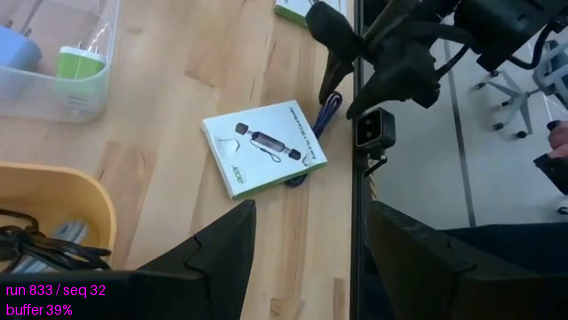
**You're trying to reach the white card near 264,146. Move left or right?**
left

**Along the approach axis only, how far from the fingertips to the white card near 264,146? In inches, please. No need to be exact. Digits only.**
8

